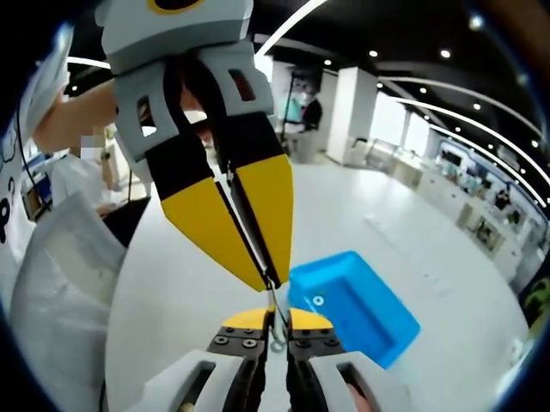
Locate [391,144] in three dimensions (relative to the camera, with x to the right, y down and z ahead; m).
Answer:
(1.669, -1.068, 2.131)

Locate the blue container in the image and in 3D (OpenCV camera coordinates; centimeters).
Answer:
(378, 330), at (15.3, 17.4, 20.3)

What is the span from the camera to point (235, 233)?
7.2cm

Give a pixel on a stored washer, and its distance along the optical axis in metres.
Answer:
(318, 300), 0.251 metres

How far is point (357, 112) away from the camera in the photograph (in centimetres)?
279.2

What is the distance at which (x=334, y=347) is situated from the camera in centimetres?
6.1

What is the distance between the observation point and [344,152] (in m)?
3.113

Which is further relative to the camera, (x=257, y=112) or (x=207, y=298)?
(x=207, y=298)

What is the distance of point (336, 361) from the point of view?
4.9 centimetres

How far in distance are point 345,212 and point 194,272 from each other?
16.48 inches

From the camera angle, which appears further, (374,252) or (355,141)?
(355,141)

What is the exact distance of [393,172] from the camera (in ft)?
7.091

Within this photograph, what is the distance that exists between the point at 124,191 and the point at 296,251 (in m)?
0.957

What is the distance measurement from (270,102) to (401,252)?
1.500 feet

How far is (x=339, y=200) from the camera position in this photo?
561 millimetres

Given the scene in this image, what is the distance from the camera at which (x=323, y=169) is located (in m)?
0.823

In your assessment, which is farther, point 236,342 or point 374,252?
point 374,252

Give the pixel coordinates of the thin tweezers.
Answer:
[250, 231]

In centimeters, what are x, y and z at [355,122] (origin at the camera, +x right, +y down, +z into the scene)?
(147.9, -181.9, 290.0)

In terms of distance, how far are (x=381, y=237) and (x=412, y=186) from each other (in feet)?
7.562
